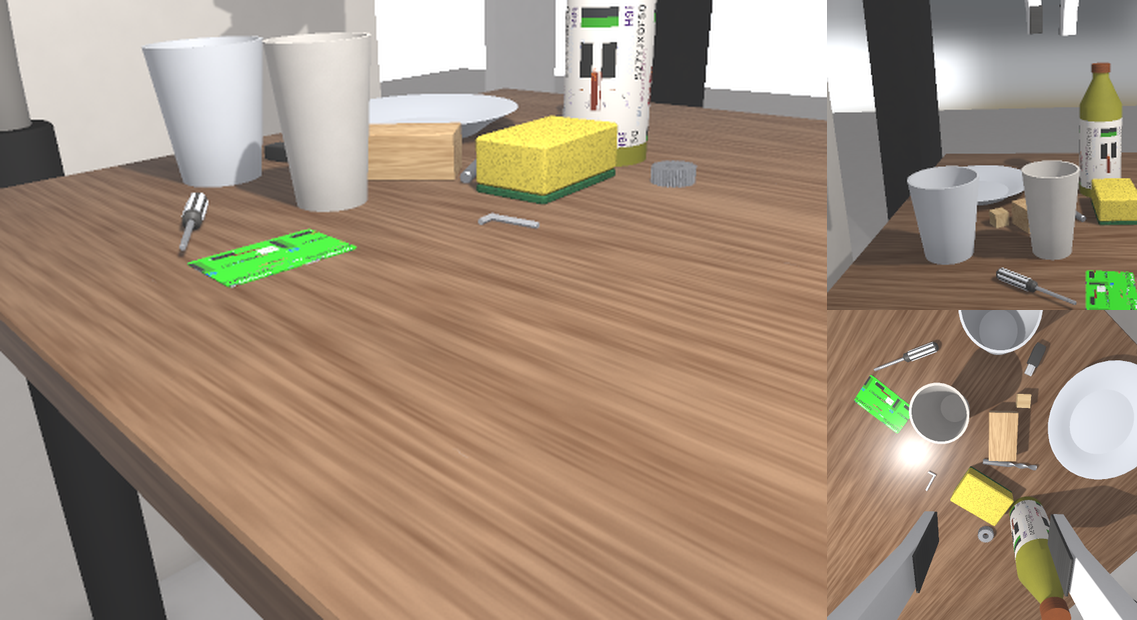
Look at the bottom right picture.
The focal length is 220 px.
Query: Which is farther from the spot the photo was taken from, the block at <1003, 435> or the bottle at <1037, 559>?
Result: the block
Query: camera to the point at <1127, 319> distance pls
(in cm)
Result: 72.0 cm
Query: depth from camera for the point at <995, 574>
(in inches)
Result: 19.0 in
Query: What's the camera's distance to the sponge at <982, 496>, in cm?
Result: 38.3 cm
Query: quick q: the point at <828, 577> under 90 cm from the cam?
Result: yes
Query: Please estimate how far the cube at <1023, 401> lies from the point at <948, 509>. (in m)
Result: 0.244 m
